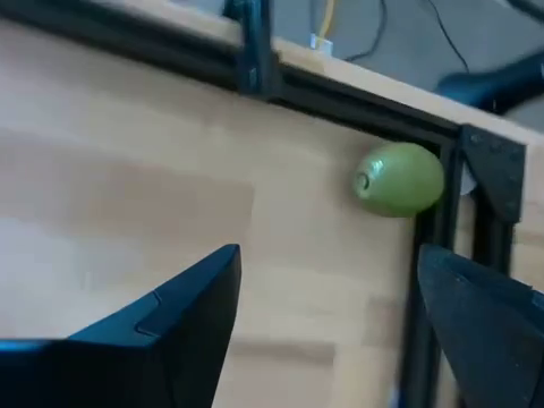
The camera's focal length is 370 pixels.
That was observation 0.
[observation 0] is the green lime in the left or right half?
Right.

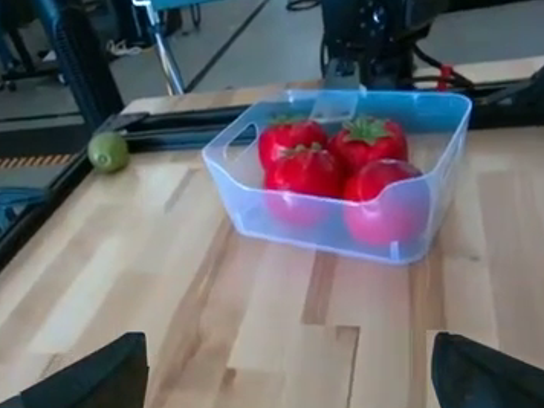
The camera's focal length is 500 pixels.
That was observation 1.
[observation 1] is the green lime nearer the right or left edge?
Left.

